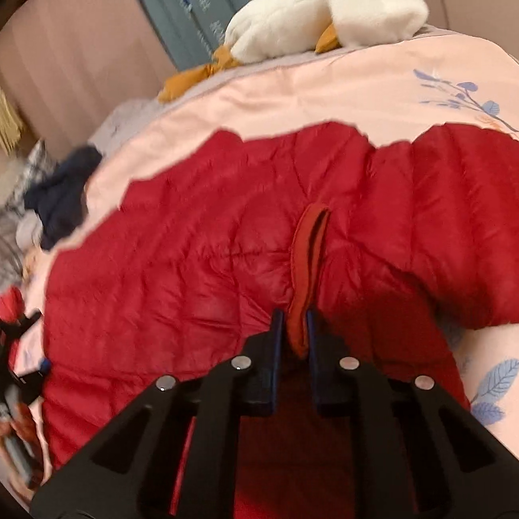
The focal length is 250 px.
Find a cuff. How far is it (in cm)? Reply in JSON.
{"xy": [308, 256], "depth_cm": 12.8}
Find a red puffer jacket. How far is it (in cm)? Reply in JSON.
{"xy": [214, 248], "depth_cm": 16.3}
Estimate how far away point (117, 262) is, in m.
0.207
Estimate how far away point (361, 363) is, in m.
0.073
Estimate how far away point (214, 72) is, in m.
0.576
